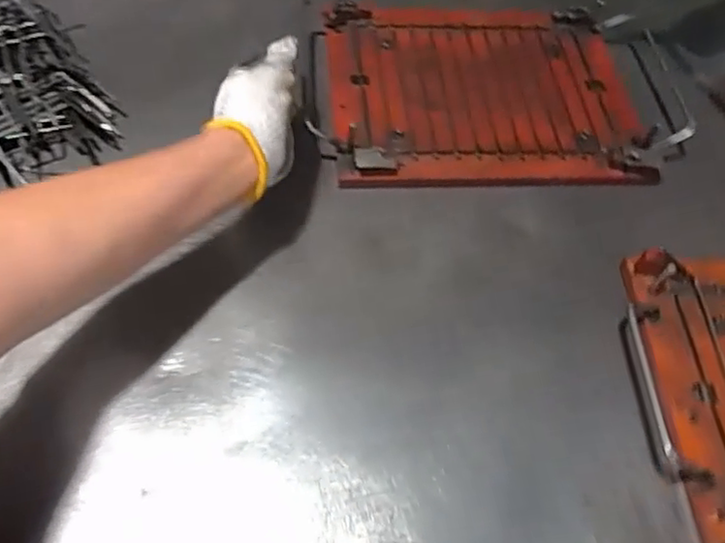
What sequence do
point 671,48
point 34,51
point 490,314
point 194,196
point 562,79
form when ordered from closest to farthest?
point 194,196 < point 490,314 < point 34,51 < point 562,79 < point 671,48

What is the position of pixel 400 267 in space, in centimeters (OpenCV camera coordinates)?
(3.2, -0.3, 53.5)

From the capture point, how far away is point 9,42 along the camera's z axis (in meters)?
0.566

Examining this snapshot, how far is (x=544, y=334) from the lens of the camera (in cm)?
50.1

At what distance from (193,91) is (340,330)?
0.318 metres

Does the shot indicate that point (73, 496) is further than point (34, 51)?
No

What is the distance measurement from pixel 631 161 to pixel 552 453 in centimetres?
28.4

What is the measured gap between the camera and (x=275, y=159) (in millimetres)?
462

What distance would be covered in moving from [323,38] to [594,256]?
35.7 cm

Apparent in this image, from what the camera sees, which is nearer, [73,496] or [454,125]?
[73,496]

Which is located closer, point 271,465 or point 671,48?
point 271,465

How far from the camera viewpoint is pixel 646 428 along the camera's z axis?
46.5 cm

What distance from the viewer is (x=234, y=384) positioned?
18.48 inches

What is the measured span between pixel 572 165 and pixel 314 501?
380 mm

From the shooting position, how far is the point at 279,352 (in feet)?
1.601

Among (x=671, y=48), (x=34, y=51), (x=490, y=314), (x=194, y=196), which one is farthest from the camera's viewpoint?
(x=671, y=48)

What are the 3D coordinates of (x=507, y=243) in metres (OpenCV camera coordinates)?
(0.123, -0.024, 0.547)

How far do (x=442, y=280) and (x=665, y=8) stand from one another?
19.38 inches

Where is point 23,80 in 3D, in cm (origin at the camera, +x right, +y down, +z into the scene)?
(-30.0, -16.9, 55.5)

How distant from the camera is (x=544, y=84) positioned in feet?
2.102

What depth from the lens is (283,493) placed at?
435 millimetres

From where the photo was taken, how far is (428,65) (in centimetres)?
64.3

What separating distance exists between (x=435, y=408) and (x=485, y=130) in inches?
11.03
